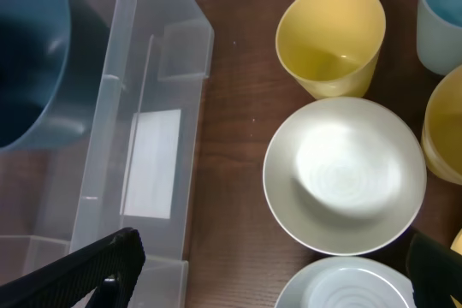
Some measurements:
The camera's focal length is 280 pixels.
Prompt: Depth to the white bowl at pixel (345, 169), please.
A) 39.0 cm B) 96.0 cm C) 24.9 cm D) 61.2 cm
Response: C

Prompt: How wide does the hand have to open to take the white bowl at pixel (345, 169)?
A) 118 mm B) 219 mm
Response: A

